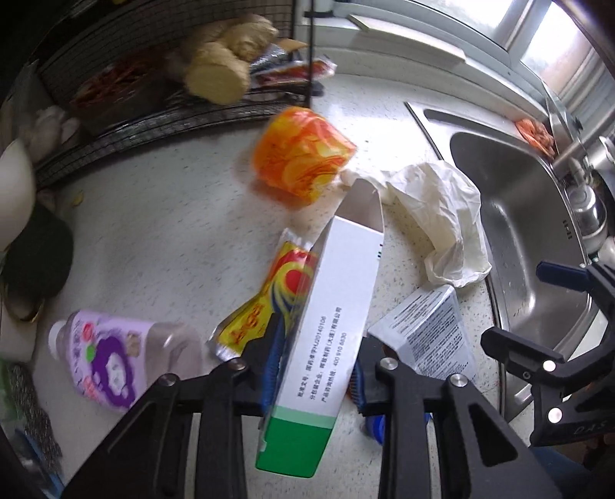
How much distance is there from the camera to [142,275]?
148mm

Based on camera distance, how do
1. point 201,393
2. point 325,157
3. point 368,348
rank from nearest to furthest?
point 201,393, point 368,348, point 325,157

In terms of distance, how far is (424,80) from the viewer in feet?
0.865

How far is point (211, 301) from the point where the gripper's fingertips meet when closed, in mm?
71

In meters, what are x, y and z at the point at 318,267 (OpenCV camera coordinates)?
(0.003, 0.003, 0.087)

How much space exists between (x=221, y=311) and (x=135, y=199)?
0.453ft

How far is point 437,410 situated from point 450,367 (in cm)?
9.8

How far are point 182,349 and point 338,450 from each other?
0.125 meters

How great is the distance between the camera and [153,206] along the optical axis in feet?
0.549

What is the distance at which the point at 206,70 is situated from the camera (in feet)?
0.364

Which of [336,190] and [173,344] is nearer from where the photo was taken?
[173,344]

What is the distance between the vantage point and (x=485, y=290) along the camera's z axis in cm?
17.2

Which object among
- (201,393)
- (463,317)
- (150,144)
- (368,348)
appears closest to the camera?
(201,393)

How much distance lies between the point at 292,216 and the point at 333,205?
34 millimetres

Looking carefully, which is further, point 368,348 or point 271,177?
point 271,177

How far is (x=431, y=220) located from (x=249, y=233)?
0.134 metres

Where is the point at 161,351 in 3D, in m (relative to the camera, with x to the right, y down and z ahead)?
(-0.074, 0.046, 0.093)

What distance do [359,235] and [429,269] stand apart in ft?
0.302

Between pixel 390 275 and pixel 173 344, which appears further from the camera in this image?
pixel 390 275

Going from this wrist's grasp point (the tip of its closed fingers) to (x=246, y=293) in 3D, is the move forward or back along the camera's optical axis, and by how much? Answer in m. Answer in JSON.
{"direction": "forward", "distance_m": 0.023}

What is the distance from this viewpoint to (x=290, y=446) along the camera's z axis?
0.065 meters

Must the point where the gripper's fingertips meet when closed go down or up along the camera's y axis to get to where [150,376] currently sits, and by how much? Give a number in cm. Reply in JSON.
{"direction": "down", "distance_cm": 2.4}

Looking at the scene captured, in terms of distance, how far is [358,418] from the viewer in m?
0.132

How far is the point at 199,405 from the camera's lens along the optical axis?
6.1 centimetres

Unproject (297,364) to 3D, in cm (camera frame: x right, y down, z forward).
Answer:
(-0.4, 3.7, 7.6)

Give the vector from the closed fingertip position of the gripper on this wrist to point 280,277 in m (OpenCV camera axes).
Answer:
(-0.019, -0.023, 0.020)

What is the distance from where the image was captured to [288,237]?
6.35 inches
